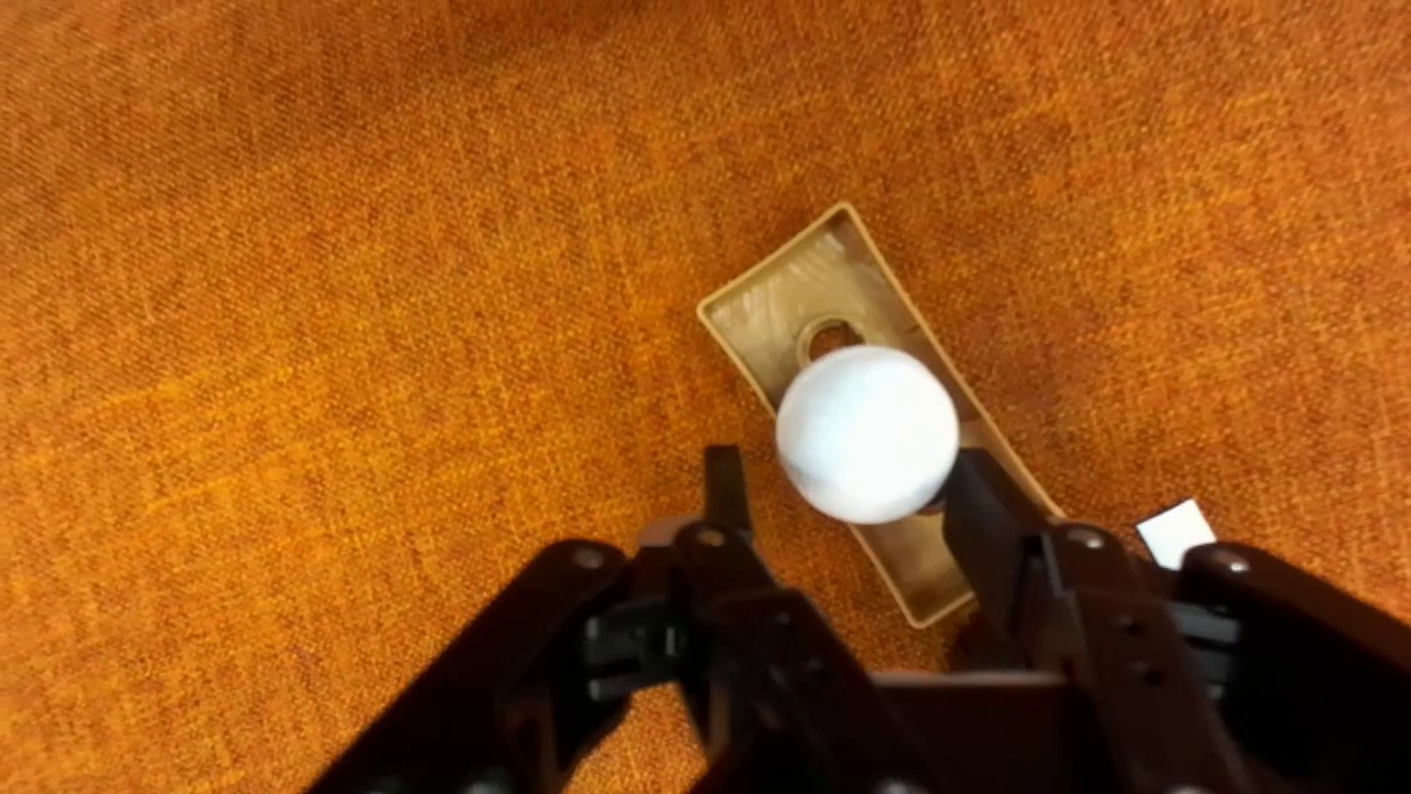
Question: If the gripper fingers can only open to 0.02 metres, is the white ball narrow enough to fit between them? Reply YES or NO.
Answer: NO

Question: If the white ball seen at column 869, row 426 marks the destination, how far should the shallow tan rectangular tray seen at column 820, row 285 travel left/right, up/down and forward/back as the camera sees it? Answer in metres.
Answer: right 0.005; down 0.032; back 0.031

